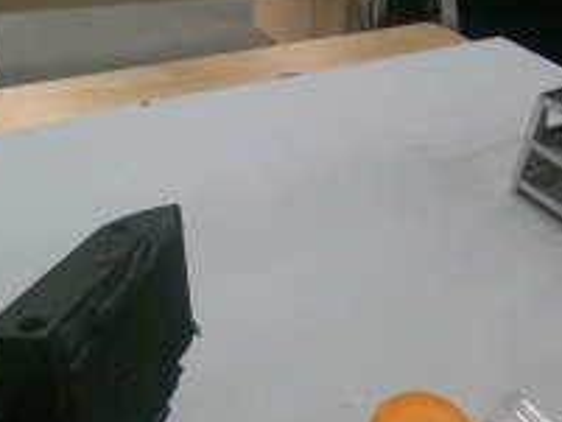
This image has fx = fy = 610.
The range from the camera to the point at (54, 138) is 41.6 cm.
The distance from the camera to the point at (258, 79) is 55.5 cm.
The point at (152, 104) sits 46.2 cm from the camera.
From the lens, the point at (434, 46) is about 66.0 cm away.
